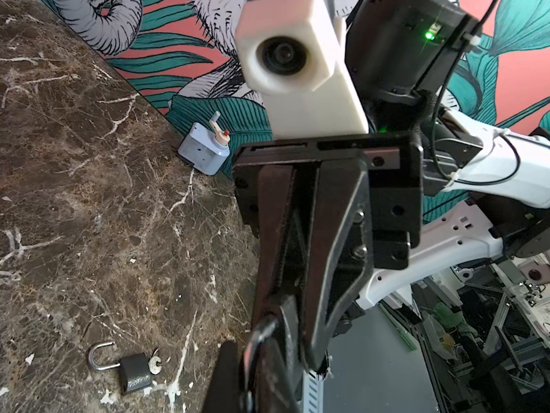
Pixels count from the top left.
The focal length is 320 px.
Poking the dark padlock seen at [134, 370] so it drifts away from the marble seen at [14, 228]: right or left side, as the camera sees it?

left

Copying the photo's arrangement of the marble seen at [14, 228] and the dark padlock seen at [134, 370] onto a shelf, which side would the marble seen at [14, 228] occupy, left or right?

left

